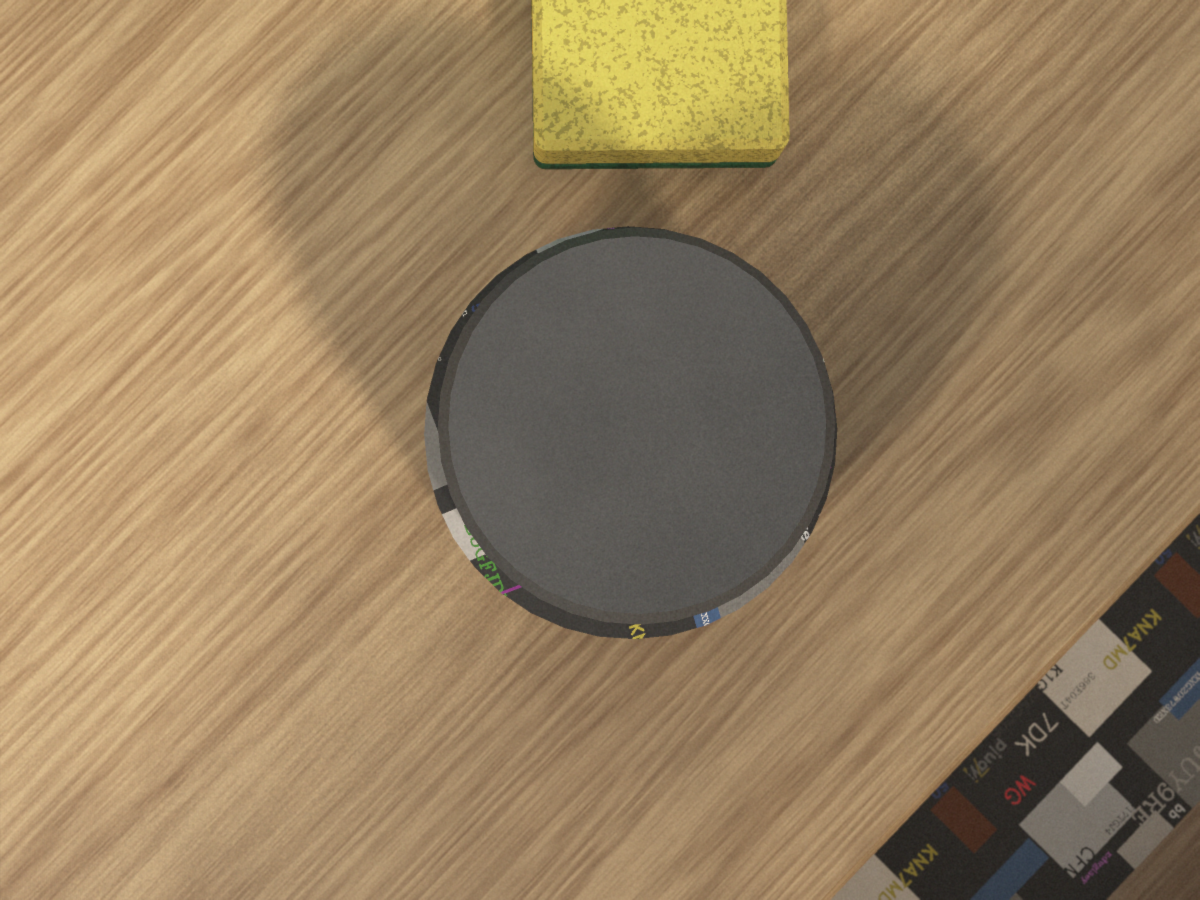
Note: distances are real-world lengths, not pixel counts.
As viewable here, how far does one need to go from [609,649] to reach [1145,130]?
17.5 centimetres

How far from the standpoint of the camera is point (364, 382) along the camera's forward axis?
19.07 inches

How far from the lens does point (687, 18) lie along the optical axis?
468mm

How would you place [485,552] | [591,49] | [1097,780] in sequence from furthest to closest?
[1097,780] → [591,49] → [485,552]

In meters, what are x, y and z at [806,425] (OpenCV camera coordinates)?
(0.038, -0.005, 0.392)

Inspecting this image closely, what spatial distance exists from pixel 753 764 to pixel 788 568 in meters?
0.04

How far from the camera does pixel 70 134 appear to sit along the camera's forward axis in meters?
0.48

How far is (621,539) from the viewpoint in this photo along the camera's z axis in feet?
1.28

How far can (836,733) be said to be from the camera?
1.589 feet

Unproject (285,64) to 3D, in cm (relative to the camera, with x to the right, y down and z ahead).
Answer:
(-7.3, -8.9, 48.8)

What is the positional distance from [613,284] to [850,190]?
0.387 ft

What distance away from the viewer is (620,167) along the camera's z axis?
48.7 centimetres

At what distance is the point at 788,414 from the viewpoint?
392mm

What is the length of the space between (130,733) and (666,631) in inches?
5.53

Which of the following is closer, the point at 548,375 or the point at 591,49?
the point at 548,375

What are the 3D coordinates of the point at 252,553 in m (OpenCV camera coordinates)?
(-0.079, 0.024, 0.481)

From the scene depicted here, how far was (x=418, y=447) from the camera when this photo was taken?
484mm

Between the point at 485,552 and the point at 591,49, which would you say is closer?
the point at 485,552

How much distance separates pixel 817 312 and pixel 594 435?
116 millimetres

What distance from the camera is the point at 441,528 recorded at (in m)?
0.48

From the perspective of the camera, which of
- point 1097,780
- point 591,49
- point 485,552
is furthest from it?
point 1097,780

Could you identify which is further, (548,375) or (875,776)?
(875,776)
